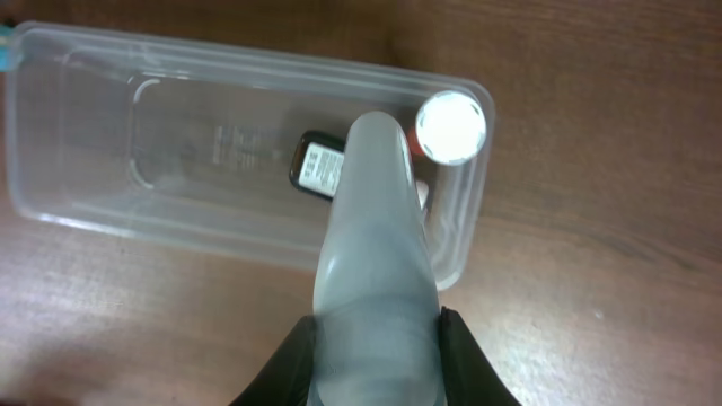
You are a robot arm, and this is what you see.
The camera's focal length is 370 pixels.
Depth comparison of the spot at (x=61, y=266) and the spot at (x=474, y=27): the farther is the spot at (x=61, y=266).
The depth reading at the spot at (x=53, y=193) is 28.4 centimeters.
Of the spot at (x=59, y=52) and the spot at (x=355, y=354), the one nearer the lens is the spot at (x=355, y=354).
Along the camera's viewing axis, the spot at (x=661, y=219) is 31.3 centimeters out.
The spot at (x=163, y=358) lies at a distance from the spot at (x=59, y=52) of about 29.6 centimeters.
